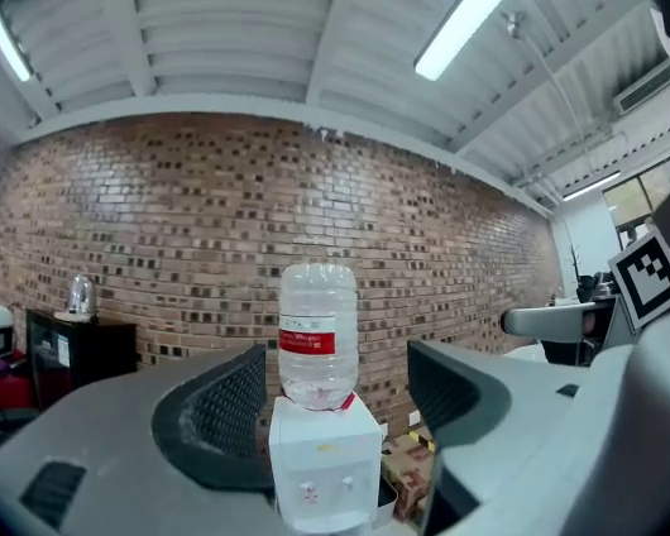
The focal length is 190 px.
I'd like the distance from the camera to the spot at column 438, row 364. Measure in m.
Looks like 0.067 m.
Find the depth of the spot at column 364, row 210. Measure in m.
Maybe 1.185 m.
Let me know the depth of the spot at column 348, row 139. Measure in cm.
The camera is 125.9 cm from the spot at column 348, row 139.
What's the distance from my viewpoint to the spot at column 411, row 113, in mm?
Maybe 1451 mm.
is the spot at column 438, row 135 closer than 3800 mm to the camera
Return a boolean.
true
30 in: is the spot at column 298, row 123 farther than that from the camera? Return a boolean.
true
